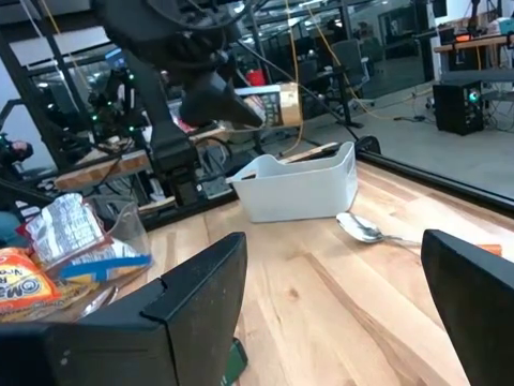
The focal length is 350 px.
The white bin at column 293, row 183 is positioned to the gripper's left.
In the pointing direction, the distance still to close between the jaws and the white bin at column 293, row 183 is 40.2 cm.
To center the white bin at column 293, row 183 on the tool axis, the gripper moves 3.4 cm left and 11.7 cm down.
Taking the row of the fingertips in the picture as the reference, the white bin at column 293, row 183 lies above it.
